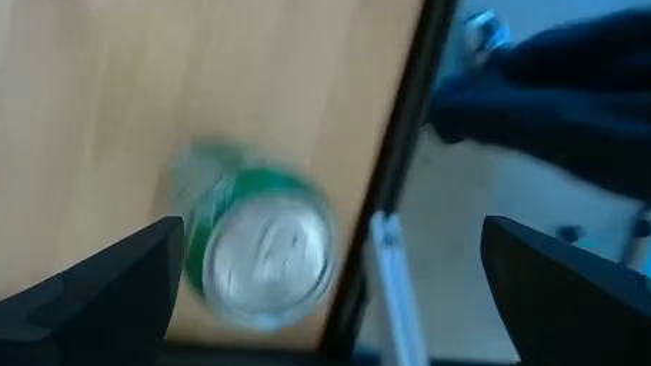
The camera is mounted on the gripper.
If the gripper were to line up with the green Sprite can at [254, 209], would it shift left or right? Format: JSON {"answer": "left"}
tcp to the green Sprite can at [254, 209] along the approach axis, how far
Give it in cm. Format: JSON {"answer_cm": 6.5}
